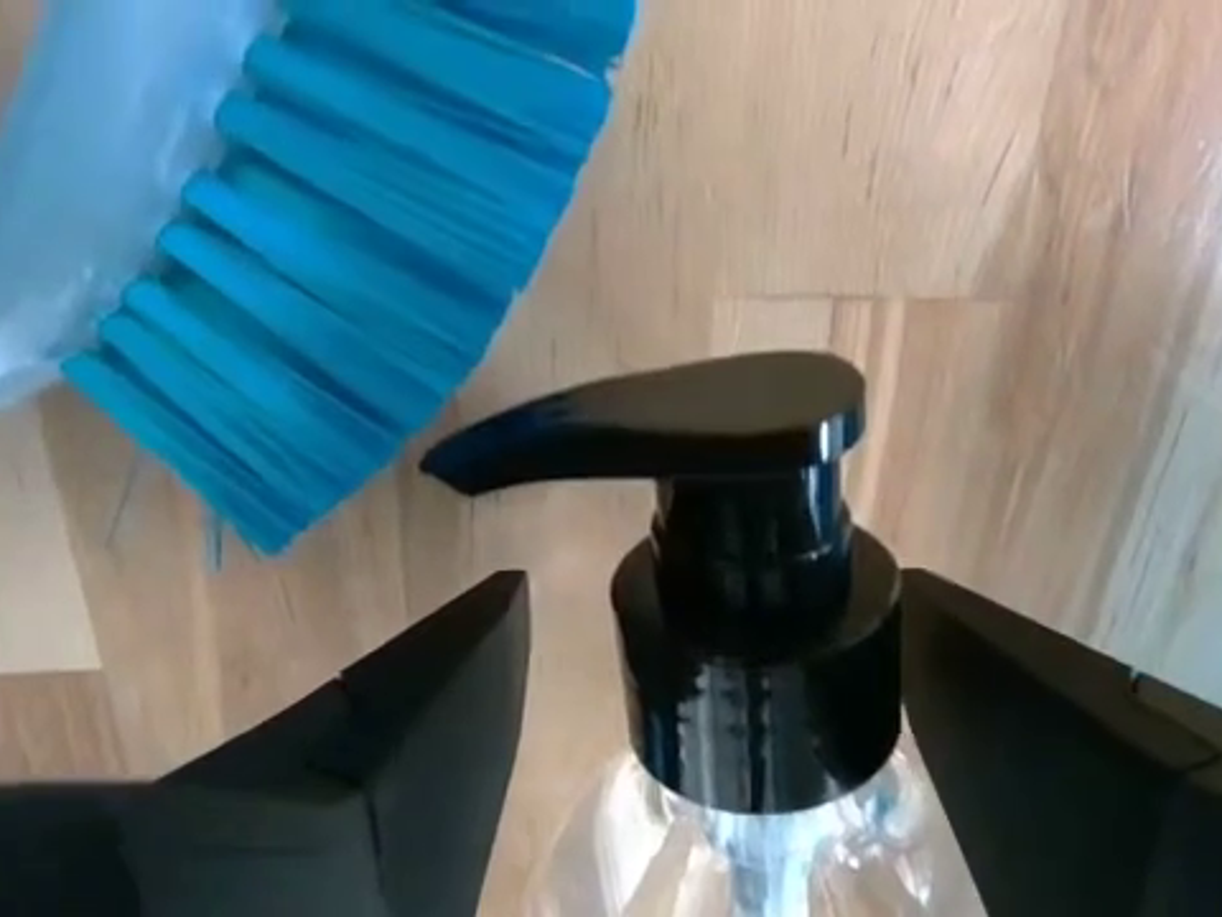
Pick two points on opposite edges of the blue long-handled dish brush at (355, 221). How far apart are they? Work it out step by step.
True size ~ 2.8 cm
Edge pixels: (227, 147), (504, 309)
Size in pixels = sqrt((504 - 227)**2 + (309 - 147)**2) = 321 px
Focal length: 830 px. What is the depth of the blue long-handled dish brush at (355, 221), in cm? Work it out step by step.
Depth = focal length * true size / size in pixels = 830 * 2.8 / 321 = 7.2 cm
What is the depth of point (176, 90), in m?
0.068
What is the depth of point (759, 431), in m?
0.074
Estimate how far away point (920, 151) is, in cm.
11.2
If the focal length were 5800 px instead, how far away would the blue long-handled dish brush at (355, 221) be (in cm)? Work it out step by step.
Depth = focal length * true size / size in pixels = 5800 * 2.8 / 321 = 50.6 cm
